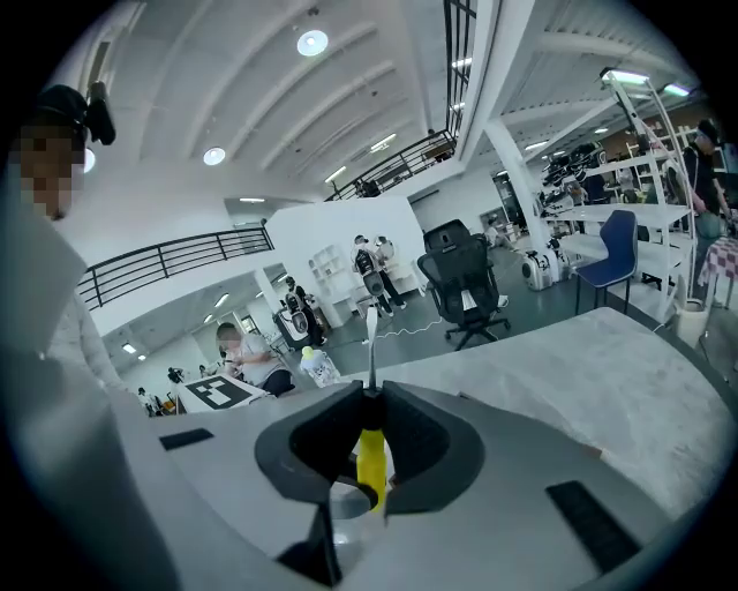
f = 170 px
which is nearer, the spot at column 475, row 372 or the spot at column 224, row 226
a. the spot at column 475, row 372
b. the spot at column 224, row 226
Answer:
a
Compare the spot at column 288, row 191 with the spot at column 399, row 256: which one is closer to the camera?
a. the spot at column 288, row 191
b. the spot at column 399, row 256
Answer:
b
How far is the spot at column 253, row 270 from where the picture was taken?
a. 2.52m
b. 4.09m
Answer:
b
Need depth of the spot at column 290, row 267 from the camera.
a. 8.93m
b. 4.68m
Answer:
b
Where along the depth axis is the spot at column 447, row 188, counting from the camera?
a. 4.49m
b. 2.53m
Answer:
a
